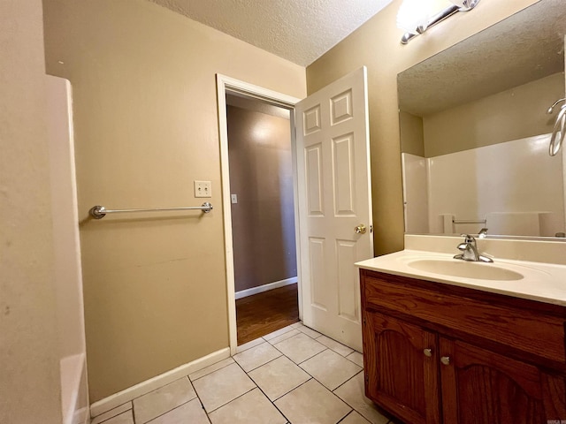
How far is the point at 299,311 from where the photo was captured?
206 centimetres

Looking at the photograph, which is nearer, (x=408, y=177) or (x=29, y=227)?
(x=29, y=227)

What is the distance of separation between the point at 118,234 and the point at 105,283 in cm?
26

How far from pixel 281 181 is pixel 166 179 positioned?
6.05ft

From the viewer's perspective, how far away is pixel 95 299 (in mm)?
1164

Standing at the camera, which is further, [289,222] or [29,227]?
[289,222]

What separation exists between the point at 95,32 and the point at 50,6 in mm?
175

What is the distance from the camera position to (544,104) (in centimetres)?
99

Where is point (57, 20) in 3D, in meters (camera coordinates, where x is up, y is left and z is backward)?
(0.94, 1.10, -1.10)

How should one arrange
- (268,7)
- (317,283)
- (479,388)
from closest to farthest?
(479,388), (268,7), (317,283)

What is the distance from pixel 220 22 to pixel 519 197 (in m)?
1.98

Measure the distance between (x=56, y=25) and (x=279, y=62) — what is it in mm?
1364

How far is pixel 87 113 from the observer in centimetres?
116

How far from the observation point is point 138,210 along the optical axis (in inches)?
49.1

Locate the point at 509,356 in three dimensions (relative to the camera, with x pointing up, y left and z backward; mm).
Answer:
(-441, -692, -689)

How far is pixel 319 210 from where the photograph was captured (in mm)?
1770

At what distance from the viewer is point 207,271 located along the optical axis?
1.50 m

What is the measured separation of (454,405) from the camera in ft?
2.64

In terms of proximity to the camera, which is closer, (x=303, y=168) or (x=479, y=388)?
(x=479, y=388)

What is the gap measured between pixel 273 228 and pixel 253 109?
149 centimetres

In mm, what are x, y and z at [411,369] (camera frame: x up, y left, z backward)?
(-648, -528, -927)

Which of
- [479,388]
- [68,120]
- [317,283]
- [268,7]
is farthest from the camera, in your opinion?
[317,283]

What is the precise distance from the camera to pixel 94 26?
1.19 metres
